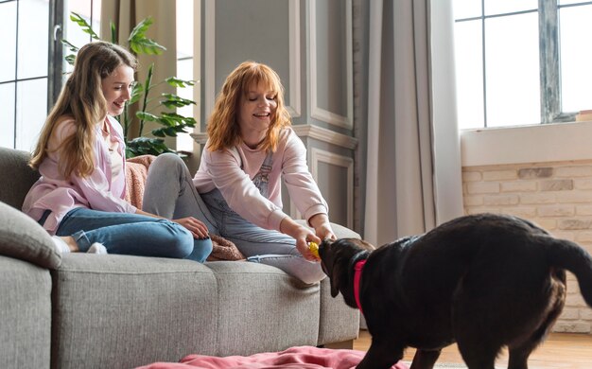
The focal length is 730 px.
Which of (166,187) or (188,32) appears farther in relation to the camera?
(188,32)

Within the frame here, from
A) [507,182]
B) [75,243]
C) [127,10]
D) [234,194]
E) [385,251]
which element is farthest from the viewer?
[127,10]

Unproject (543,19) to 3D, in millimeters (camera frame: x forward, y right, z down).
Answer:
(3965, 1334, -890)

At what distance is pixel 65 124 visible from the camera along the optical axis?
87.4 inches

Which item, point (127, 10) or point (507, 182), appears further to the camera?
point (127, 10)

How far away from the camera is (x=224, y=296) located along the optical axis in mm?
2068

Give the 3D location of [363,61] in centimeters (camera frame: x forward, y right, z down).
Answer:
(421, 39, -70)

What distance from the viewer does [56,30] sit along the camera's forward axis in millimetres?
5051

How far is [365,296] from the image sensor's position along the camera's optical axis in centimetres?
159

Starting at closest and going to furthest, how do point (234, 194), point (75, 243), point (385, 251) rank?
point (385, 251), point (75, 243), point (234, 194)

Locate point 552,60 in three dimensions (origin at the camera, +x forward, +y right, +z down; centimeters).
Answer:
(394, 138, -67)

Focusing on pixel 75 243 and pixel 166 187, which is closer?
pixel 75 243

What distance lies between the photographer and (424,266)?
4.63 ft

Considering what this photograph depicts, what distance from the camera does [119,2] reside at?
4.77 meters

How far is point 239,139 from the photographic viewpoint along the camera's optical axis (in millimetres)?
2580

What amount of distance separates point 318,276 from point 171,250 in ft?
1.89

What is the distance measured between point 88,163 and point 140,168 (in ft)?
2.39

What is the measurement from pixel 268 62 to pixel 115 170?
5.99 ft

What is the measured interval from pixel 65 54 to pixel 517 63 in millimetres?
3005

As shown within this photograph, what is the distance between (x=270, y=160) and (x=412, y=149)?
1.47 metres

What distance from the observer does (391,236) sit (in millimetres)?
4035

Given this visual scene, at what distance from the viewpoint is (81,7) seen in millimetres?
5184

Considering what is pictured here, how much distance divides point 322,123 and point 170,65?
126 cm
